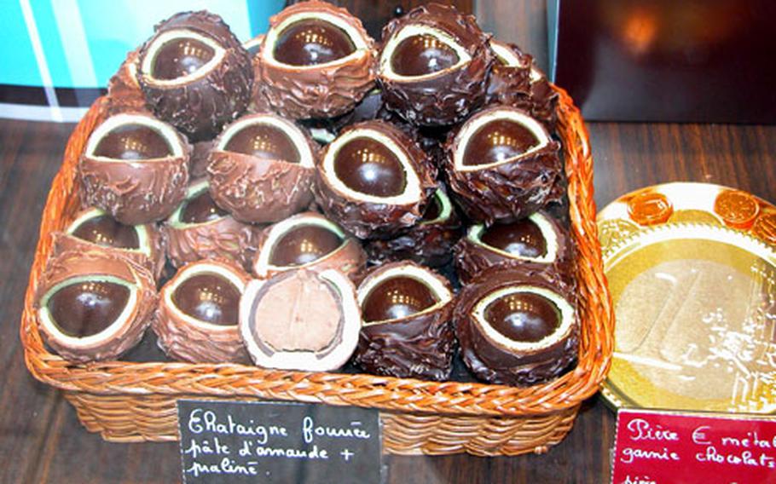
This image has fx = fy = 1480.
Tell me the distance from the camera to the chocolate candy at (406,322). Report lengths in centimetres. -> 69.0
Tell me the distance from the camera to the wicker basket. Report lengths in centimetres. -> 66.7
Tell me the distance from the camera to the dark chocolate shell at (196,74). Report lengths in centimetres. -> 72.1
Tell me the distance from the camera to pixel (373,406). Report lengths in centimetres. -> 66.9
